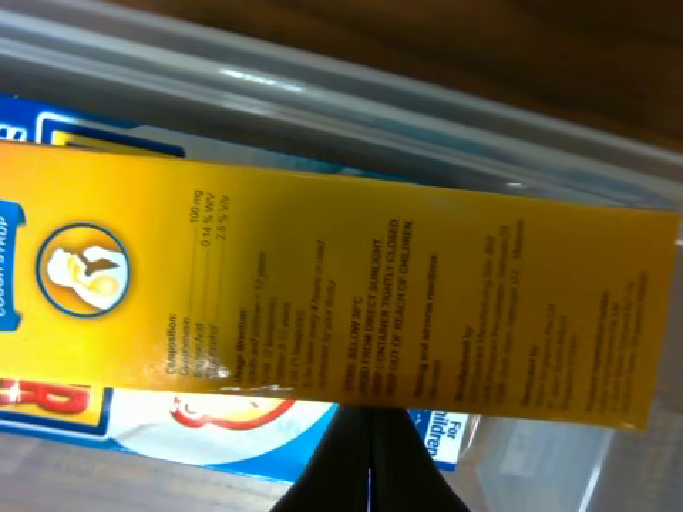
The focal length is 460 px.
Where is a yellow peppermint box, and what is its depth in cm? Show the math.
Location: (125, 270)
Edges: (278, 396), (299, 172)
Span in the image = √((299 - 278)² + (396 - 172)²) = 225 px
Physical span ≈ 3.9 cm
Distance = focal length · physical span / span in the image = 460 · 3.9 / 225 = 8.0 cm
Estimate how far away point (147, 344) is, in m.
0.079
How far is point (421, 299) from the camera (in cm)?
8.0
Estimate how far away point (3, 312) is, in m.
0.077
